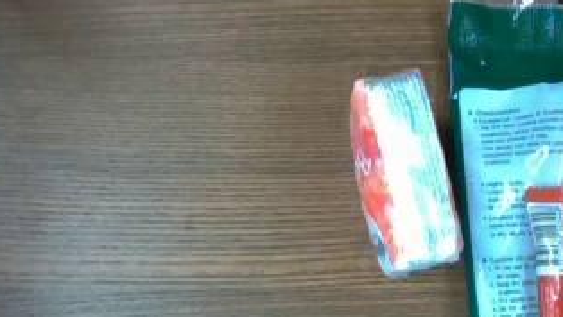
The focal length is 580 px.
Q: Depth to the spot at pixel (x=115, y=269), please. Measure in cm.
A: 25.9 cm.
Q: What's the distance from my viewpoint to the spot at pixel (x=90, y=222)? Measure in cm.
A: 26.3 cm.
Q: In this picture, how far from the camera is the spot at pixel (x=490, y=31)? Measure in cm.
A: 26.4 cm.
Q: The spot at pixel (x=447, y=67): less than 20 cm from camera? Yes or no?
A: No.
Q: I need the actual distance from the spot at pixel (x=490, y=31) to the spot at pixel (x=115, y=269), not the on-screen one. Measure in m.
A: 0.197 m.
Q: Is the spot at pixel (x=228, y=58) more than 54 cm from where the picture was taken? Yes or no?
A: No.
